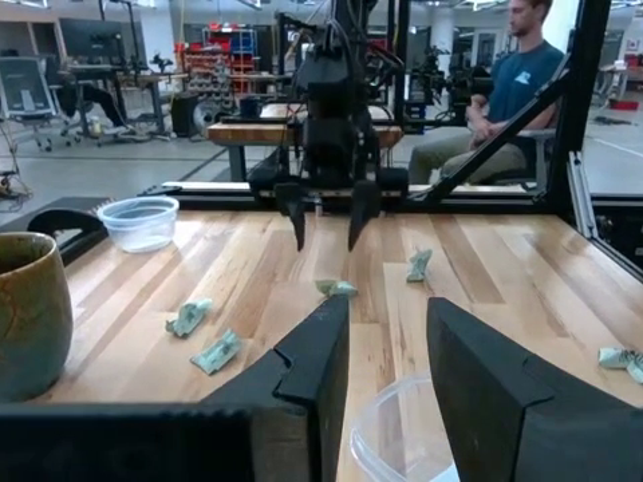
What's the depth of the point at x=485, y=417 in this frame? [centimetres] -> approximately 6.9 centimetres
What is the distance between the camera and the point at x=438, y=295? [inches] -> approximately 19.3 inches
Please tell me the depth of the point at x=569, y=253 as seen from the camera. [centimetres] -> approximately 57.9 centimetres
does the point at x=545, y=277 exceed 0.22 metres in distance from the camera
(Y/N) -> Y
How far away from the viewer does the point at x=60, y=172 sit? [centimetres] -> approximately 383.8 centimetres
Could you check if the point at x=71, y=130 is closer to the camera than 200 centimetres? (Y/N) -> N
